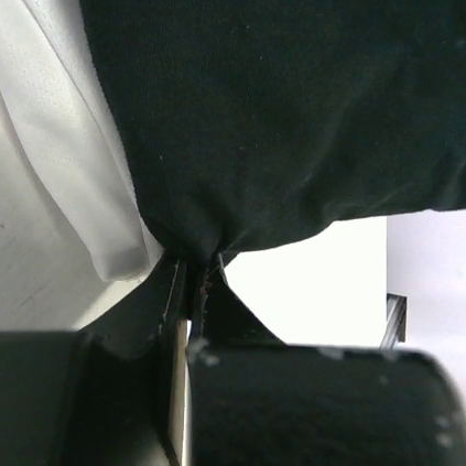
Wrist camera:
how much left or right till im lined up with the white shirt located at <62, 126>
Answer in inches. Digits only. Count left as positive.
1.4
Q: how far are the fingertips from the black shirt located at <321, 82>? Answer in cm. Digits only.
7.6
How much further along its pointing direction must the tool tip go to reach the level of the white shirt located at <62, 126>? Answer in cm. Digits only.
0.8
